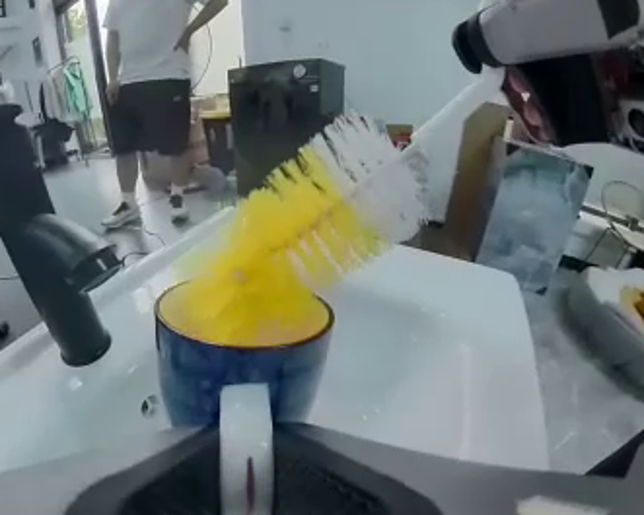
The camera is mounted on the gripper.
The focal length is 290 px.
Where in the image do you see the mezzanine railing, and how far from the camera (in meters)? I can't spot any mezzanine railing.
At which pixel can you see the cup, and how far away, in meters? (244, 360), 0.10 m
